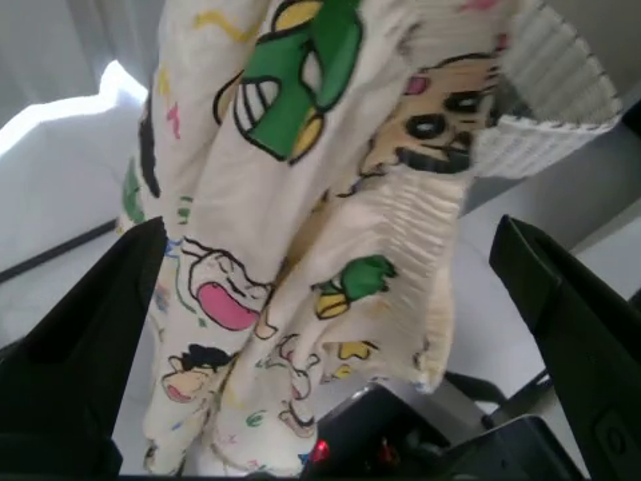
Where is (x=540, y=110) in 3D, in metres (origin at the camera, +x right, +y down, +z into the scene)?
(0.426, -0.254, 0.873)

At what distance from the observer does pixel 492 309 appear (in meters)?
1.056

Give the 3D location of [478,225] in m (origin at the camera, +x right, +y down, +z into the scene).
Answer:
(0.409, -0.040, 1.160)

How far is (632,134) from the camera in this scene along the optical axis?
4.864ft

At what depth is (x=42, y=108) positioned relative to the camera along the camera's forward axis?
98.9cm

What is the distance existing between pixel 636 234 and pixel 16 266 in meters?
1.186

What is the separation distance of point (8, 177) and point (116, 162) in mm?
224

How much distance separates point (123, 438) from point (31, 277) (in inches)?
14.45

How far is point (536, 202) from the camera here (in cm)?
124.7

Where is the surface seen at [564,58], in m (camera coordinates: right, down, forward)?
(0.435, -0.327, 0.806)

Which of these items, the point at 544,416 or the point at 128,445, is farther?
the point at 128,445

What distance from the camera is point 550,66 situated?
83.1cm

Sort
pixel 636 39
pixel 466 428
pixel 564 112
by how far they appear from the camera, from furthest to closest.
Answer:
1. pixel 636 39
2. pixel 564 112
3. pixel 466 428

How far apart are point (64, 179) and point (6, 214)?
0.449ft

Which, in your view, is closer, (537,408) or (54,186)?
(537,408)

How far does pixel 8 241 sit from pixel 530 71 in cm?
109.3

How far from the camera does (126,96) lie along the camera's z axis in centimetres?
105.8

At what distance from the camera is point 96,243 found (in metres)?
0.888

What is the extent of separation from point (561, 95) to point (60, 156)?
104.5cm

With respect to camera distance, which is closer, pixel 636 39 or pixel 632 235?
pixel 632 235

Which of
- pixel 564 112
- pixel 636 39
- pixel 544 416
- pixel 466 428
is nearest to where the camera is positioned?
pixel 544 416

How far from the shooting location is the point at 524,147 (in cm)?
71.0

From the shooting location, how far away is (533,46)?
84.0cm
